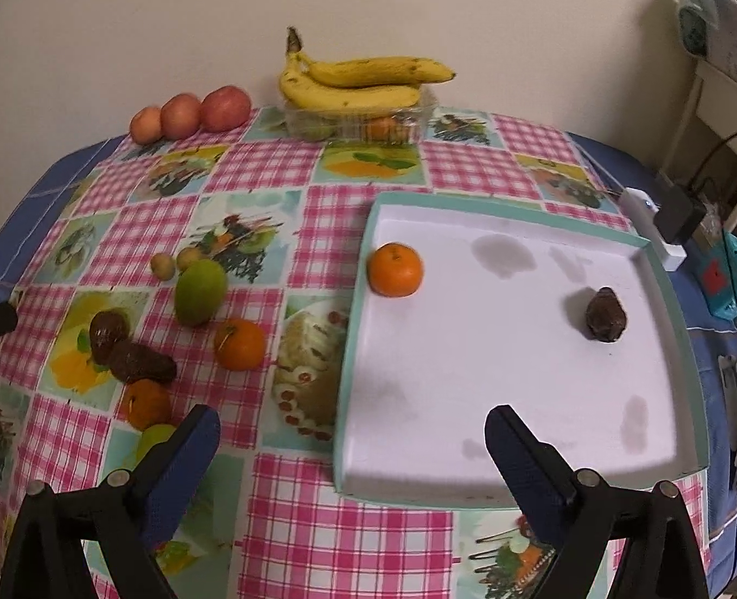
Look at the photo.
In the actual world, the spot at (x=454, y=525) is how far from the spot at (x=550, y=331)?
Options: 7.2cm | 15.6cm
15.6cm

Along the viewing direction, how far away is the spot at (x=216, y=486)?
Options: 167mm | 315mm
167mm

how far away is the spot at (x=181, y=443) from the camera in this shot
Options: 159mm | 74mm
74mm

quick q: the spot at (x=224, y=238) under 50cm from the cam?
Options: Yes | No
Yes

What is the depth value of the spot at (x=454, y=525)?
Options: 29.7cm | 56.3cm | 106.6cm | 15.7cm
15.7cm

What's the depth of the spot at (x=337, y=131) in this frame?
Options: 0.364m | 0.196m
0.364m

